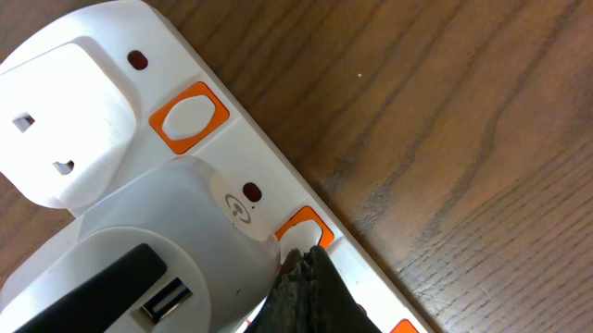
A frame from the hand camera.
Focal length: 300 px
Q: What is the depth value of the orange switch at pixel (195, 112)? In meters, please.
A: 0.097 m
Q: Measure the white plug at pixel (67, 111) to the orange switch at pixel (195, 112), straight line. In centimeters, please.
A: 3.8 cm
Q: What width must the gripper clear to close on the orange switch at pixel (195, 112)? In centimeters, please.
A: 2.2 cm
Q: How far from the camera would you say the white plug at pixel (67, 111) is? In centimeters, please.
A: 9.1 cm
